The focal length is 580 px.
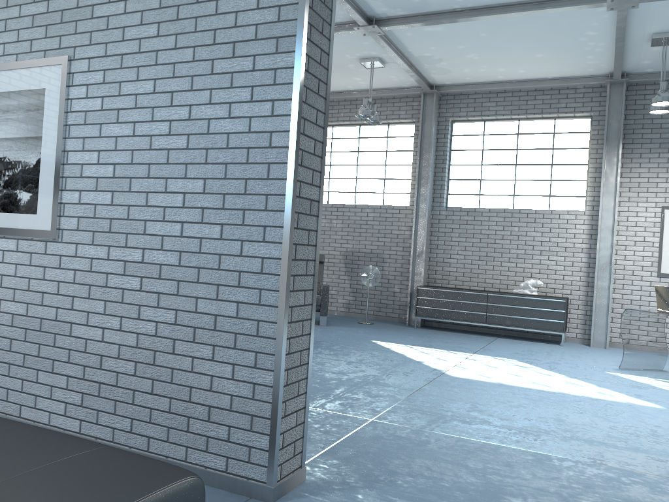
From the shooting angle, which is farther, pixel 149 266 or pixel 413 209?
pixel 413 209

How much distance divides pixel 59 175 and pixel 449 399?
3316 millimetres

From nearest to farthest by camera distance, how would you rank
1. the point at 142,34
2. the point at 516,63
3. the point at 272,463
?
the point at 272,463 → the point at 142,34 → the point at 516,63

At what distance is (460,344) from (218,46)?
5.96m

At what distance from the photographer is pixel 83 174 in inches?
123

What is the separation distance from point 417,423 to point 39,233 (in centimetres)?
267

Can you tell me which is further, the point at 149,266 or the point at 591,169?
the point at 591,169

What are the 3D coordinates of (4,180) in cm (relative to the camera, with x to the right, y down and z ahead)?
(-192, -41, 338)

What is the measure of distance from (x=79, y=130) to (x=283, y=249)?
1443mm

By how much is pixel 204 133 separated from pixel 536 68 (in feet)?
23.0

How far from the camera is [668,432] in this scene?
4.17m

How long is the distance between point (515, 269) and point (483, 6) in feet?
13.9

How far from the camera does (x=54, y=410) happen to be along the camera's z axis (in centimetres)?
317

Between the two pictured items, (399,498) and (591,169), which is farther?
(591,169)

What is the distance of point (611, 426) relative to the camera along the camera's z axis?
166 inches

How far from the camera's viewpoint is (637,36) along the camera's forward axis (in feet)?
23.1

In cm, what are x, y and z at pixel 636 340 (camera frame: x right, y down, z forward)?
(352, 104, 675)

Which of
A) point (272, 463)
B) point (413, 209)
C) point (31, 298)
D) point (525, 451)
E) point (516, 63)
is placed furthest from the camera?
point (413, 209)

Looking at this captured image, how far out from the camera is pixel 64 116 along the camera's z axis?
3182 millimetres

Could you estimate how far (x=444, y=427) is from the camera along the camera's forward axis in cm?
392

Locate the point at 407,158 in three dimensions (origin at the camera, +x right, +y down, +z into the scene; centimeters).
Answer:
(128, -163, 1021)

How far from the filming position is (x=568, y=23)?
6807mm

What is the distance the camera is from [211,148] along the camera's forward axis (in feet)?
9.12
